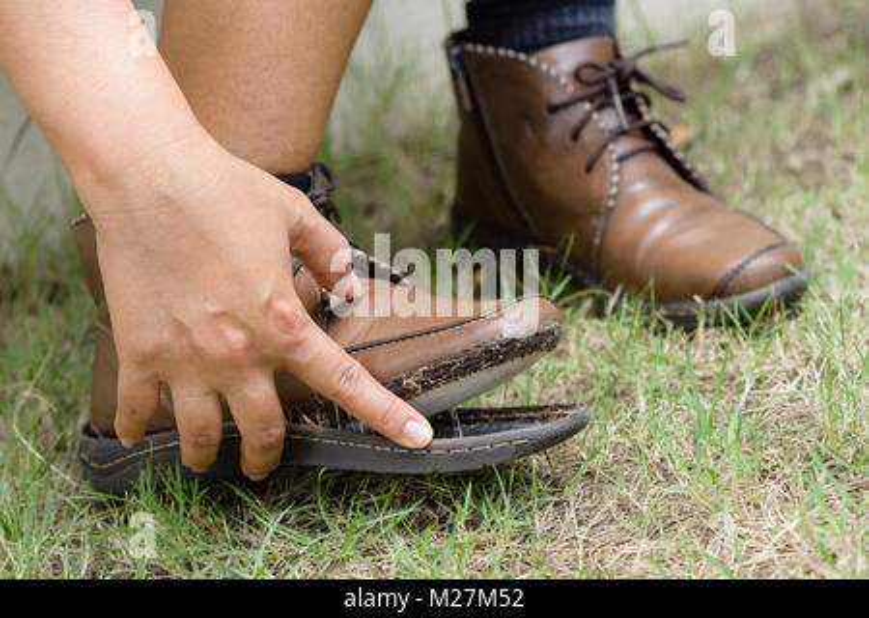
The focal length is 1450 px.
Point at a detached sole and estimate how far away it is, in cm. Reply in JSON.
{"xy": [350, 449], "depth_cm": 78.3}
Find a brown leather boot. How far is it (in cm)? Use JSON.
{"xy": [387, 354], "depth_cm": 79.1}
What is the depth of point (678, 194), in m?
0.982
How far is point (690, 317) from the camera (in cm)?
93.9
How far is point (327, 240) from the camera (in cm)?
76.3
